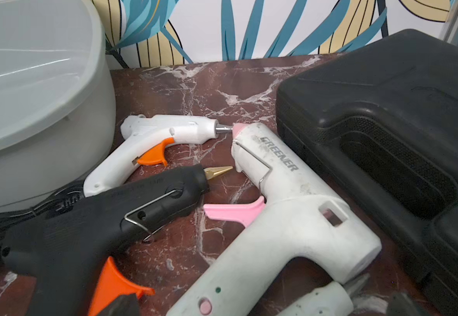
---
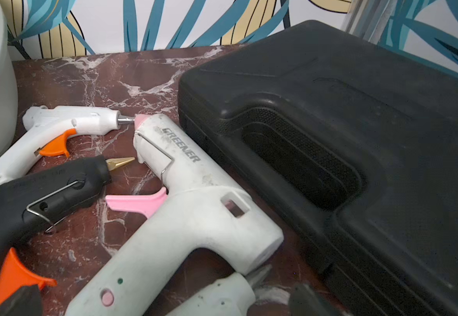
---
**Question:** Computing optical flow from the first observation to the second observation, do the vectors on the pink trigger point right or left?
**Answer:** Left

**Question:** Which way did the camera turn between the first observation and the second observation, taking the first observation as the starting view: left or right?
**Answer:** Right

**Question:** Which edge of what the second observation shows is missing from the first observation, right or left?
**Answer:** Right

